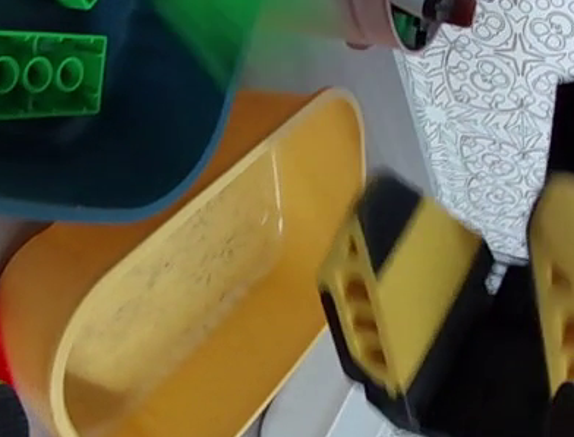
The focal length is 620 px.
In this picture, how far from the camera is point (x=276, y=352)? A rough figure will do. That's 15 in.
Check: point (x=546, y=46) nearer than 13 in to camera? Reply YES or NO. NO
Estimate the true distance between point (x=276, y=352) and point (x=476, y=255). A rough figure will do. Roughly 8 in in a straight line.
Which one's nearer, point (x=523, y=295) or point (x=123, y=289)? Point (x=523, y=295) is the nearer one.
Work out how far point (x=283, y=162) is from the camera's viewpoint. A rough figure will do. 16 in, roughly.
